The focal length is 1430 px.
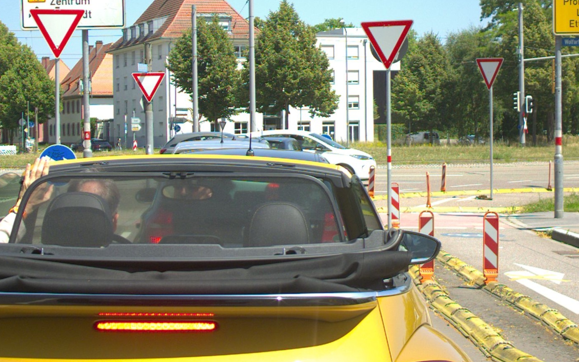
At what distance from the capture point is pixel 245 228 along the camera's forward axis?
4.61 meters

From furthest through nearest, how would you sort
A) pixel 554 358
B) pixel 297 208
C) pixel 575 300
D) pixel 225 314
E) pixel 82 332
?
pixel 575 300, pixel 554 358, pixel 297 208, pixel 225 314, pixel 82 332

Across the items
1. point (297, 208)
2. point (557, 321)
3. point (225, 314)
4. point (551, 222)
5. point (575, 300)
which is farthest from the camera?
point (551, 222)

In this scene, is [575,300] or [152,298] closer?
[152,298]

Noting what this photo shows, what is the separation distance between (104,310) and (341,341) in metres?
0.63

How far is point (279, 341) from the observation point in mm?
3469

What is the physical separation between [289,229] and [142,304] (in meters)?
1.07

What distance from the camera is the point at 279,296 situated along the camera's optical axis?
3.69 meters

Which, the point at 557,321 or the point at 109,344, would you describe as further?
the point at 557,321

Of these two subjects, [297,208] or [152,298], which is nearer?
[152,298]

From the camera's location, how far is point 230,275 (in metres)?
3.84

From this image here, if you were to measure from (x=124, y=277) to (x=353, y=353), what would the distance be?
67 centimetres

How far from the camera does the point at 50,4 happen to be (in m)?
25.2

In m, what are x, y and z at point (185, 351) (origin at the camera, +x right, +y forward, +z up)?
(-0.25, 3.49, -0.41)

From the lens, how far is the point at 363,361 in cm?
352

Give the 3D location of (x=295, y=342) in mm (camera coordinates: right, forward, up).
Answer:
(14, 3465, -385)

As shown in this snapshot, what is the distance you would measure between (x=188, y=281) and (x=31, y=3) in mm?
21745

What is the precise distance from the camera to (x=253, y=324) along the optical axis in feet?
10.8

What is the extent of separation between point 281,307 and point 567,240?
18.5 metres

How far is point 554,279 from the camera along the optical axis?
15.7 m

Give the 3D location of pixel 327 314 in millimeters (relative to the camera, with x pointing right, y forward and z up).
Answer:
(96, 3627, -333)

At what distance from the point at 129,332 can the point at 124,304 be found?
0.29m

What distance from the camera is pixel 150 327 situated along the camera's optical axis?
3.48m
